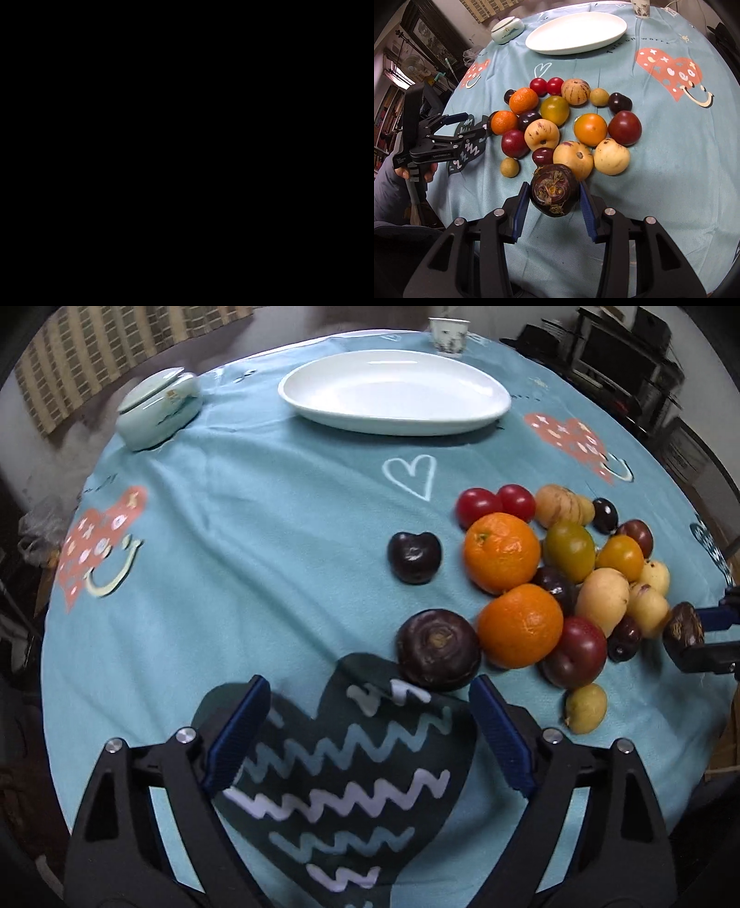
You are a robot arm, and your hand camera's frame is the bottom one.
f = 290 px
the orange at 519,625 depth ... 113mm
nearer to lens (the white oval plate at 393,392 / the lone dark plum at 413,555) ... the lone dark plum
nearest to cam (the spot at 503,524|the spot at 163,532) ... the spot at 503,524
